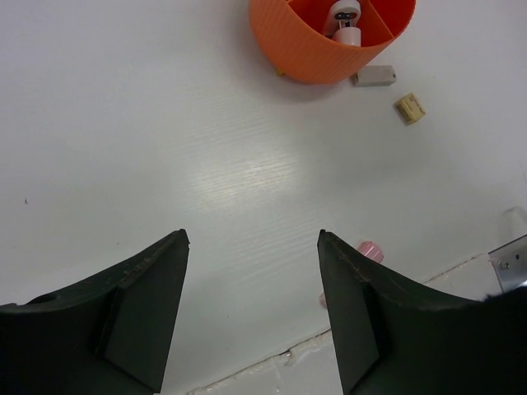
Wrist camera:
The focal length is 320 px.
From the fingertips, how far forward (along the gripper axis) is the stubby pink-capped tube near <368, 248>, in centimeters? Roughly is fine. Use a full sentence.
Along where the gripper points, the separation between its tips and the stubby pink-capped tube near <368, 248> is 10 centimeters.

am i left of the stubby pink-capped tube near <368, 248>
yes

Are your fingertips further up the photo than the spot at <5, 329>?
Yes.

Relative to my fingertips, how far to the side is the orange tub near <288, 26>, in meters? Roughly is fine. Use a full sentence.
The lateral offset of the orange tub near <288, 26> from the gripper fingertips is 0.03 meters right.

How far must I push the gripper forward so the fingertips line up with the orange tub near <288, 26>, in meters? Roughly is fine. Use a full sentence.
Projected onto the approach axis, the distance from the fingertips to the orange tub near <288, 26> comes to 0.21 meters.

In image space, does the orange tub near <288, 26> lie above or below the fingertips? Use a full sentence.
In the image, the orange tub near <288, 26> is above the fingertips.

